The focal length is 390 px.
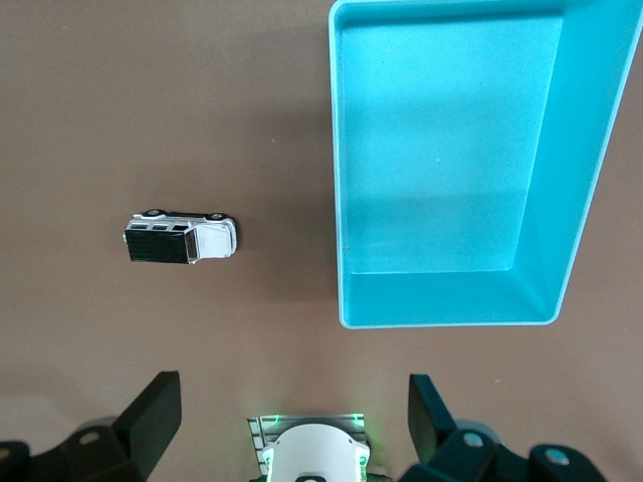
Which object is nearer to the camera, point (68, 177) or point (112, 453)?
point (112, 453)

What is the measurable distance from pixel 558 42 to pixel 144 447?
0.478m

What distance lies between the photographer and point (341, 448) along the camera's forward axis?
0.632m

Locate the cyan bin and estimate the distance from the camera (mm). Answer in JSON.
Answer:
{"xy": [447, 314], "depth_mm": 439}

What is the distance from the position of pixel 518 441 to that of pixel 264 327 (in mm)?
489

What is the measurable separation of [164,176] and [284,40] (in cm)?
21.0

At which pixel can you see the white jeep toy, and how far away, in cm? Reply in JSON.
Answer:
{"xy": [182, 238], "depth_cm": 44.6}

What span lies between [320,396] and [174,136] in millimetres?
446

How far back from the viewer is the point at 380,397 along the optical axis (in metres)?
0.624

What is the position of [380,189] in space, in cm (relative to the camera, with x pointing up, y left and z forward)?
(6.4, -6.7, 46.5)

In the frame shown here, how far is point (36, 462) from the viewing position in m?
0.104

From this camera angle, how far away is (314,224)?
489 mm

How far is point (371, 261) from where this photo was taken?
510 mm

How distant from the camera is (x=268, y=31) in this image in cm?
39.2

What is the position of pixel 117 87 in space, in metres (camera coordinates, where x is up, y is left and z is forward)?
(0.169, 0.225, 0.420)

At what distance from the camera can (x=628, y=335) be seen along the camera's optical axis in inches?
21.88

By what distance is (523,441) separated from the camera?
66.8 cm

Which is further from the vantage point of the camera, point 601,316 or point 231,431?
point 231,431

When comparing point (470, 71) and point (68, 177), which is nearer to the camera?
point (470, 71)
